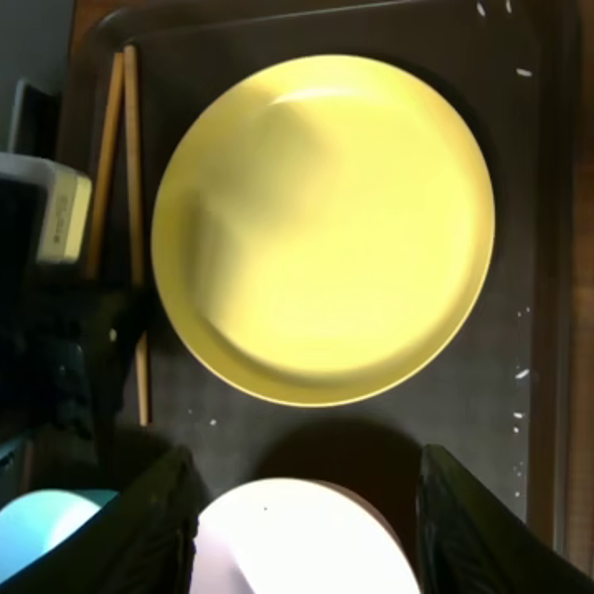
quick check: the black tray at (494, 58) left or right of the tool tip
I'd say right.
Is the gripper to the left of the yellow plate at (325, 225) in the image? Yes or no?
yes
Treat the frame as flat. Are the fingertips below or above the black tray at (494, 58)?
The fingertips appear below the black tray at (494, 58) in the frame.
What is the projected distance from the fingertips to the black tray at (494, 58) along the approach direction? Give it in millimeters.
Around 232 millimeters to go.
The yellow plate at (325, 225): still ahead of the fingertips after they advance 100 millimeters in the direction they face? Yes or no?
yes
